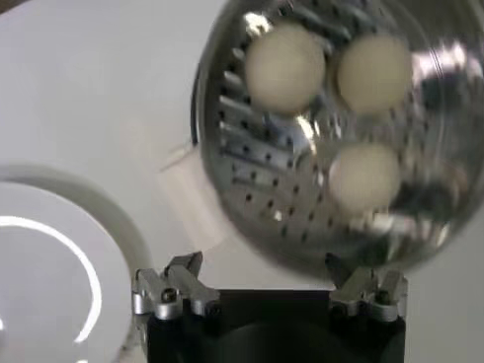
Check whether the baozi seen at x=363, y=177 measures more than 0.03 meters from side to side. Yes
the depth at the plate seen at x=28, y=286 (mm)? About 432 millimeters
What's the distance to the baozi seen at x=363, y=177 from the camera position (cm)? About 32.1 centimeters
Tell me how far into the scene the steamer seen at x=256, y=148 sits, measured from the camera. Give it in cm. About 32.9 centimeters
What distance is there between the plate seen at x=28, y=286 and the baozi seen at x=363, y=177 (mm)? About 451 millimeters
